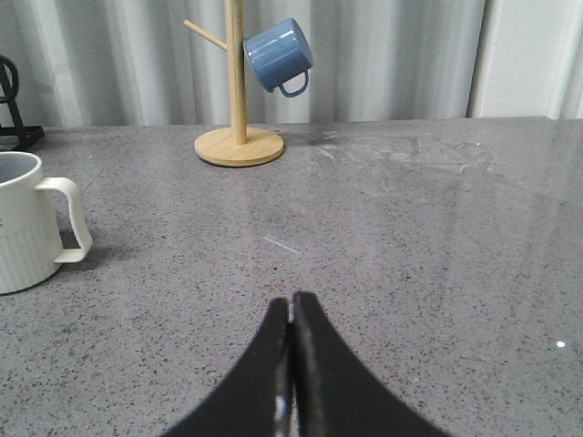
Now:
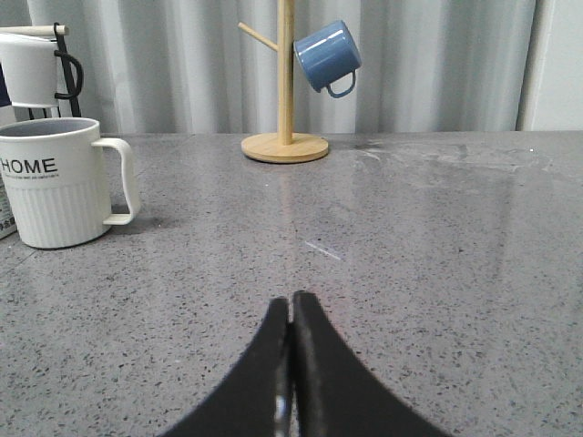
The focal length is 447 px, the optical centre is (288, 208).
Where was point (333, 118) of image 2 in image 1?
[288, 107]
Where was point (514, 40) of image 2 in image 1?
[464, 28]
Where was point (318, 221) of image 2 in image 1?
[274, 245]
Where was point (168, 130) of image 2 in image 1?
[116, 122]
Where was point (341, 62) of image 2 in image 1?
[292, 63]
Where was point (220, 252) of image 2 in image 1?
[178, 290]
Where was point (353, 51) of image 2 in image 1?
[304, 52]
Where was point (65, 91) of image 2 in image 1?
[2, 94]
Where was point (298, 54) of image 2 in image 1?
[248, 54]
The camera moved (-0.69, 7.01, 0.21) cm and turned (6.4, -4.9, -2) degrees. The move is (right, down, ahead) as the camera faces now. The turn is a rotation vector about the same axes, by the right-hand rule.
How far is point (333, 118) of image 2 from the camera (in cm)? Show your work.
Match in image 1: (288, 107)
Lens distortion: small
Corrected for the turn = (288, 107) rotated by (-6.4, 4.9, 2) degrees = (329, 159)
Parallax in y = 159 − 118 = 41 px
Pixels from centre = 159 − 208 = -49 px
Depth = (focal length × move down − pixels from centre × move ahead) ÷ parallax = (447 × 7.01 − (-49) × 0.21) ÷ 41 = (3133.47 − (-10.29)) ÷ 41 = 3143.76 ÷ 41 = 76.7 cm
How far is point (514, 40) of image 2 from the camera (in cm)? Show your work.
Match in image 1: (464, 28)
Lens distortion: small
Corrected for the turn = (464, 28) rotated by (-6.4, 4.9, 2) degrees = (508, 85)
Parallax in y = 85 − 40 = 45 px
Pixels from centre = 85 − 208 = -123 px
Depth = (focal length × move down − pixels from centre × move ahead) ÷ parallax = (447 × 7.01 − (-123) × 0.21) ÷ 45 = (3133.47 − (-25.83)) ÷ 45 = 3159.3 ÷ 45 = 70.2 cm
